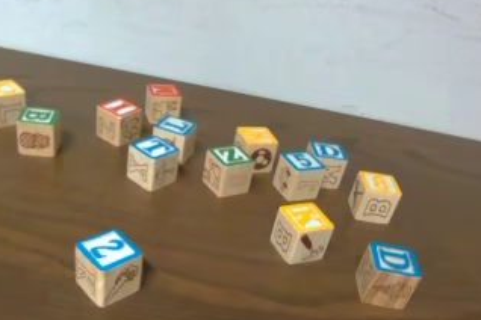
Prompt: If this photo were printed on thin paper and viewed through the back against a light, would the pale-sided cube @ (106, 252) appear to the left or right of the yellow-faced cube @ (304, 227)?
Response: Right

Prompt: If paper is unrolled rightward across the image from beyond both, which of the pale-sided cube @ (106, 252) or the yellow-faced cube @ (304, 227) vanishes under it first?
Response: The pale-sided cube

